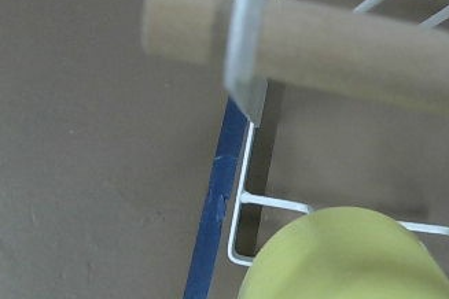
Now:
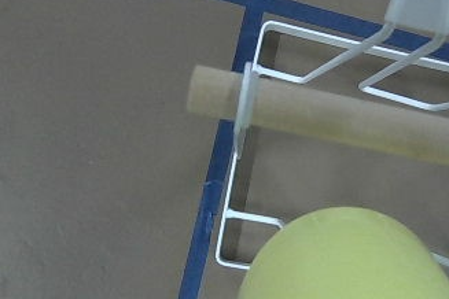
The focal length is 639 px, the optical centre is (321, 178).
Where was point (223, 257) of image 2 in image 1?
[237, 252]
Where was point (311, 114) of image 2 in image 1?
[360, 55]
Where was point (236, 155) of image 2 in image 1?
[254, 123]
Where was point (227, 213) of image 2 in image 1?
[242, 197]
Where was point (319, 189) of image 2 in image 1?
[359, 167]
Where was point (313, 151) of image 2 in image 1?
[352, 118]
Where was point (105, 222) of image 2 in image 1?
[89, 208]
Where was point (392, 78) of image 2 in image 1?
out of view
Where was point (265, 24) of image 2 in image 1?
out of view
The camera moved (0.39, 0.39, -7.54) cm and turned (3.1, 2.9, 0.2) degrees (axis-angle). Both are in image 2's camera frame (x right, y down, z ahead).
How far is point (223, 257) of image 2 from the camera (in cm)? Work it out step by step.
In image 1: (237, 252)
Lens distortion: small
Without the rotation = (237, 252) rotated by (-3.1, -2.9, -0.2) degrees = (203, 288)
Shift in y = 288 - 257 = 31 px
Pixels from centre = 288 - 178 = 110 px
Depth = (focal length * move down - pixels from centre * move ahead) / shift = (639 * 0.39 - 110 * (-7.54)) / 31 = (249.21 - (-829.4)) / 31 = 1078.61 / 31 = 34.8 cm
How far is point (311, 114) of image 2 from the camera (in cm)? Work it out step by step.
In image 1: (360, 55)
Lens distortion: small
Without the rotation = (360, 55) rotated by (-3.1, -2.9, -0.2) degrees = (327, 91)
Shift in y = 91 - 114 = -23 px
Pixels from centre = 91 - 178 = -87 px
Depth = (focal length * move down - pixels from centre * move ahead) / shift = (639 * 0.39 - (-87) * (-7.54)) / (-23) = (249.21 - 655.98) / (-23) = -406.77 / (-23) = 17.7 cm
